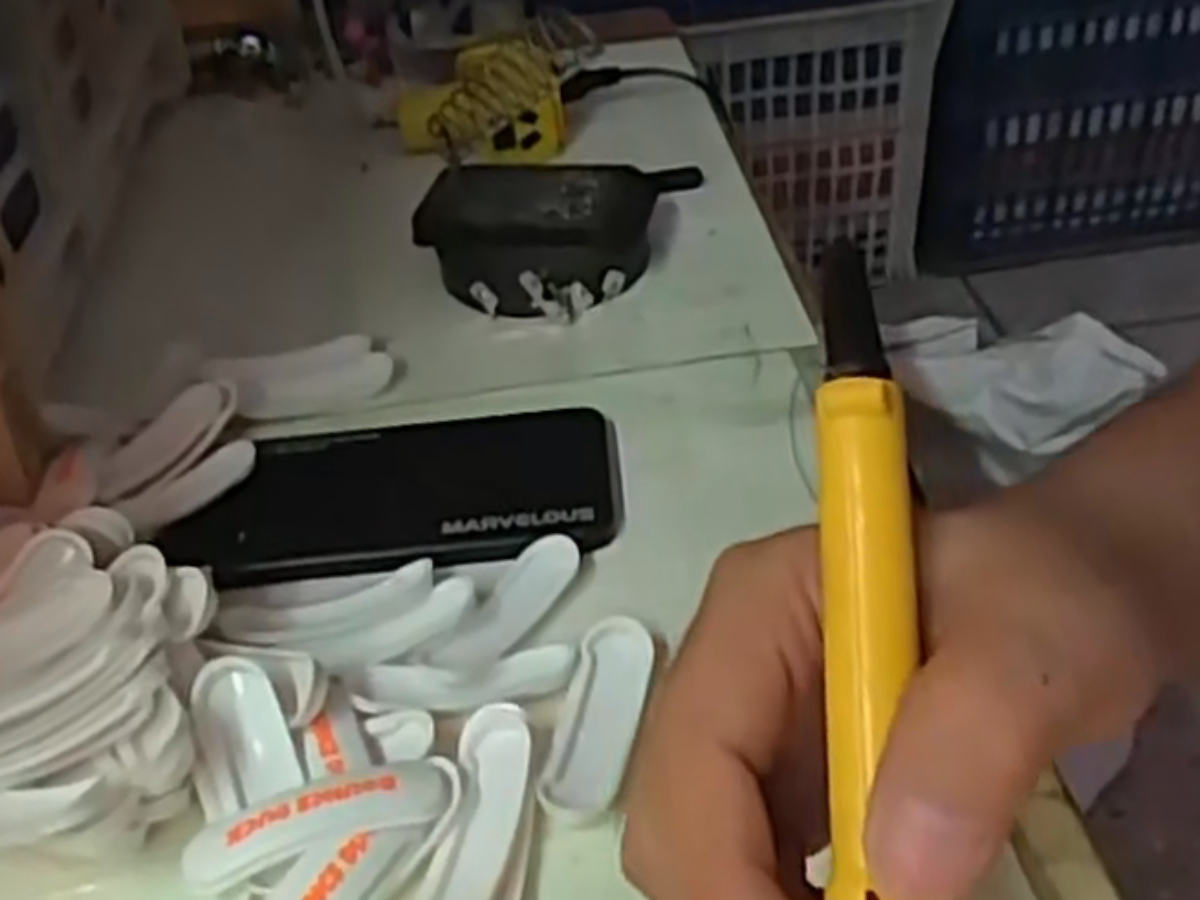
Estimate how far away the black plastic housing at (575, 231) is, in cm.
60.8
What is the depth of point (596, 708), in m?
0.381
